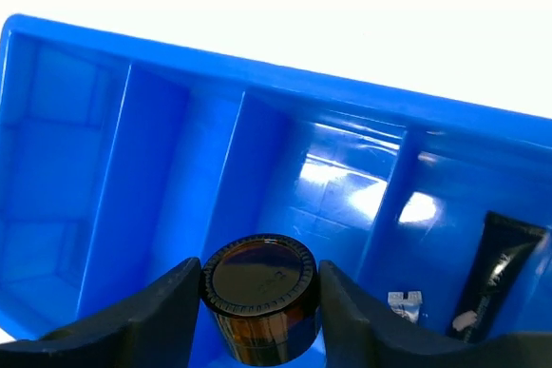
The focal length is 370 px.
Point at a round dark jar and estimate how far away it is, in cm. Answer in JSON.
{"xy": [259, 274], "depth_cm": 13.9}
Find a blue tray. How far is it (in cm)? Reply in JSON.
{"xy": [66, 164], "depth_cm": 29.2}
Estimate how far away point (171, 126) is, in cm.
26.8
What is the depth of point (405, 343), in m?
0.067
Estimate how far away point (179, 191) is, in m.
0.281
